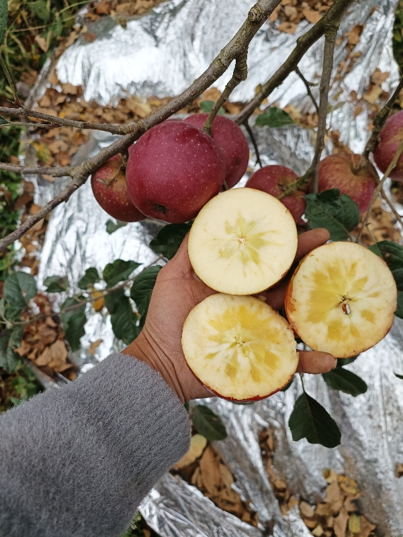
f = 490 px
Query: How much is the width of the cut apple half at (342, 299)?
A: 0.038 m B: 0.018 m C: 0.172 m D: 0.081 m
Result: D
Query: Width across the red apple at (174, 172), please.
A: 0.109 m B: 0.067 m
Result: B
